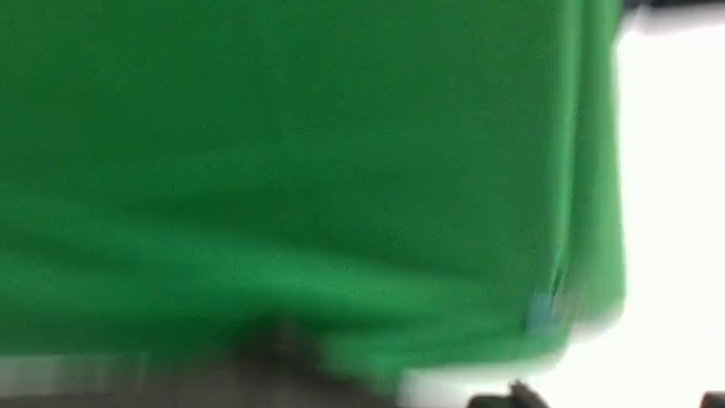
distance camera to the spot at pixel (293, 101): 584 mm.
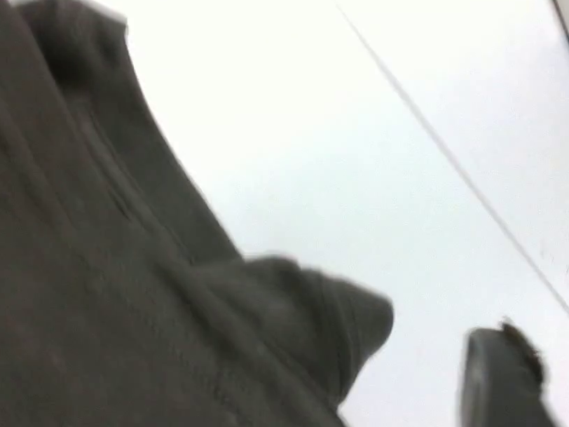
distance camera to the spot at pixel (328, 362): 211 mm.
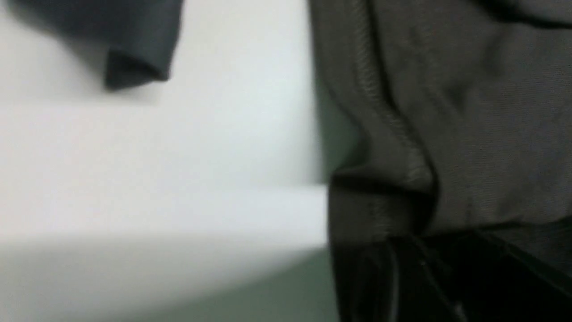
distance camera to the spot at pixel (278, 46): 152 mm.
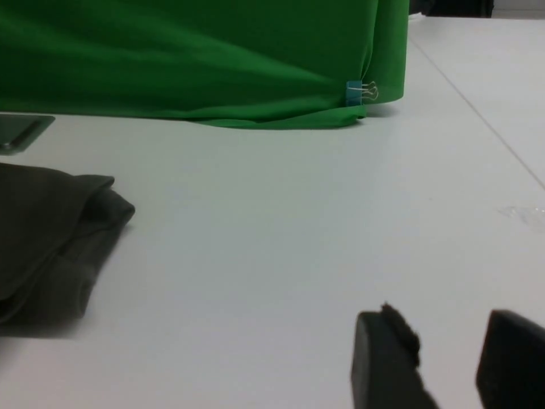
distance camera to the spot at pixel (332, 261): 414 mm.
